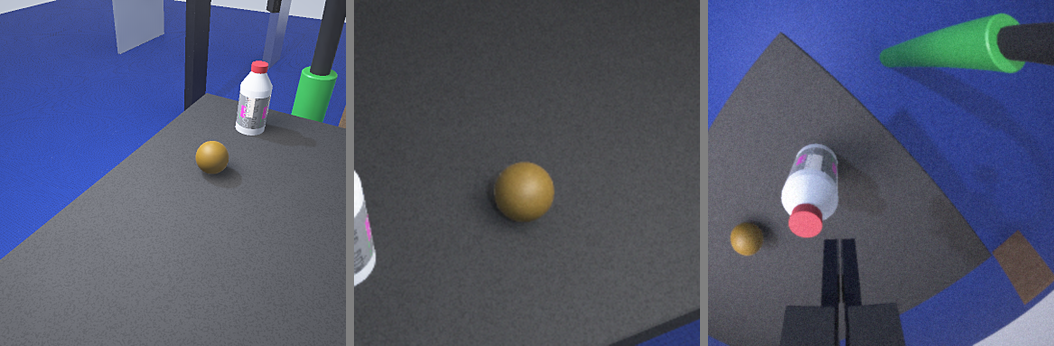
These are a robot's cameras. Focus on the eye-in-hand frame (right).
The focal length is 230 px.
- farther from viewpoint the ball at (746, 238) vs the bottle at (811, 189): ball
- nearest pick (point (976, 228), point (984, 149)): point (984, 149)
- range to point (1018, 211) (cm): 159
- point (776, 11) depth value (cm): 76
